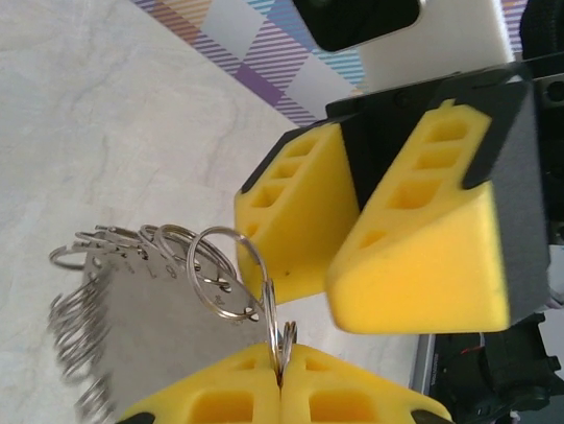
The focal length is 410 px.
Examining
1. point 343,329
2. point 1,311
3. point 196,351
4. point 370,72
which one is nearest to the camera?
point 343,329

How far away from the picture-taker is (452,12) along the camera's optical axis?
0.13 metres

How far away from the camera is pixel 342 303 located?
0.08 m

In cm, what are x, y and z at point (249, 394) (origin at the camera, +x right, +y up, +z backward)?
(-0.6, -3.1, -7.0)

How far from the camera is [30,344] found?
0.33m

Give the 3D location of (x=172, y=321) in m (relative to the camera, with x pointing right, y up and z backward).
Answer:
(-0.032, -0.032, -0.118)

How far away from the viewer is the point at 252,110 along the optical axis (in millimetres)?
618

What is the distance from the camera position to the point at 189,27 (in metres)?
0.69

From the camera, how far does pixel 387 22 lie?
133 mm

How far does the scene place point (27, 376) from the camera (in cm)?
31.3

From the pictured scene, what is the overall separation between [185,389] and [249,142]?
0.52 metres

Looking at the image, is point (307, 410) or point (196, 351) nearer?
point (307, 410)

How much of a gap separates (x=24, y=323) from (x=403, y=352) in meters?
0.42

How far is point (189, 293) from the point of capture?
114 millimetres

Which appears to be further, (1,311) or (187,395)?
(1,311)

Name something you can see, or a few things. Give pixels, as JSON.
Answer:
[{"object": "keyring", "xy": [270, 322]}]

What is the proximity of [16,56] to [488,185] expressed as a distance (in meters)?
0.55

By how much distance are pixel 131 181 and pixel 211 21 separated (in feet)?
1.17
